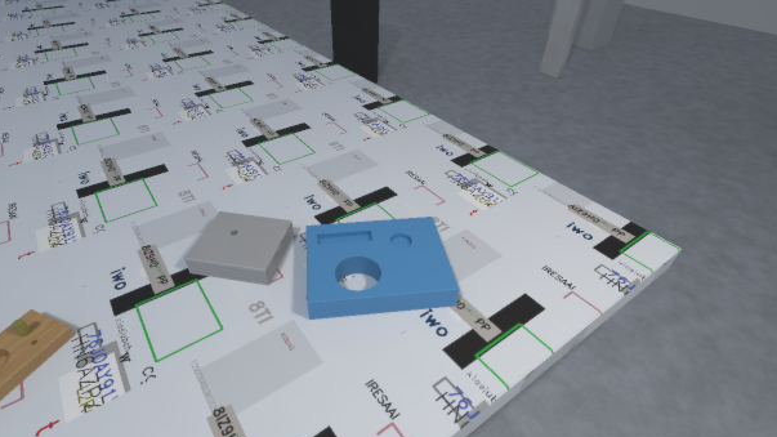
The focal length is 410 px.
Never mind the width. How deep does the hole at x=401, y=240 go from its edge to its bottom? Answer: 0.2 inches
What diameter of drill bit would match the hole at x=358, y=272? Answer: 1.5 inches
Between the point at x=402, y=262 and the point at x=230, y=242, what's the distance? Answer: 6.1 inches
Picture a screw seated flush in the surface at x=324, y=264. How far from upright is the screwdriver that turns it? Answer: 0°
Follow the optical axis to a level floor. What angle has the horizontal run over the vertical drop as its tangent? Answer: 51°
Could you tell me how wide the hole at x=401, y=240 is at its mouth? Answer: 0.8 inches
